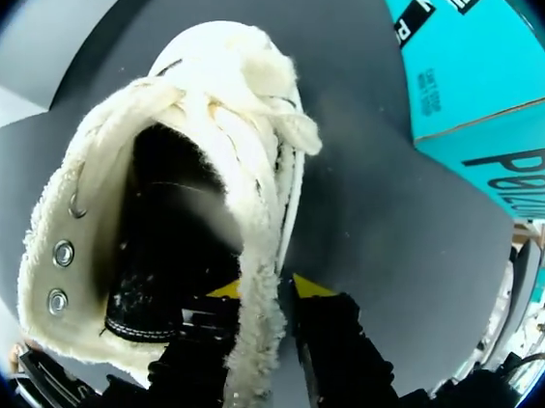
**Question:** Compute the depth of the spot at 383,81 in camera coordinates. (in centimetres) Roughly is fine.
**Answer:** 14 centimetres

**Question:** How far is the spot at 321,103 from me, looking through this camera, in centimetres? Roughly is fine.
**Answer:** 14 centimetres

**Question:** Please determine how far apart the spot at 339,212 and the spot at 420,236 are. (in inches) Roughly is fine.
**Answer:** 4 inches

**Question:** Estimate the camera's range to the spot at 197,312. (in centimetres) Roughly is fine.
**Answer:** 7 centimetres

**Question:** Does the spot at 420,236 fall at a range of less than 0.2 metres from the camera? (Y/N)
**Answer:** Y

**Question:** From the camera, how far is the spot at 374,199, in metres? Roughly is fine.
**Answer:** 0.14 metres

